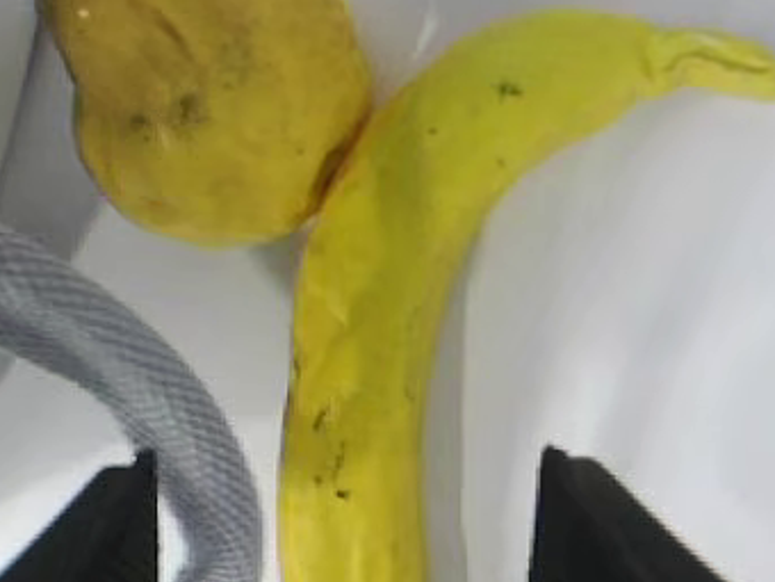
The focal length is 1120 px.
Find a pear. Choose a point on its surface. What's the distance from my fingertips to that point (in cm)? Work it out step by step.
Where the fingertips would meet: pixel (339, 535), depth: about 12.1 cm
Pear: pixel (213, 78), depth: about 22.9 cm
Ahead = object depth - fingertip depth = 22.9 - 12.1 = 10.8 cm
Right of the fingertips: about -2.7 cm
Down from the fingertips: about -7.1 cm
Total distance = sqrt(ahead^2 + right^2 + down^2) = sqrt(10.8^2 + (-2.7)^2 + (-7.1)^2) = 13.2 cm
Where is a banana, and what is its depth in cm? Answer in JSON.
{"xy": [379, 437], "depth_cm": 24.1}
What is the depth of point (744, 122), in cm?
24.5
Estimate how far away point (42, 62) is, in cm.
31.7
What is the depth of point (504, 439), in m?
0.27
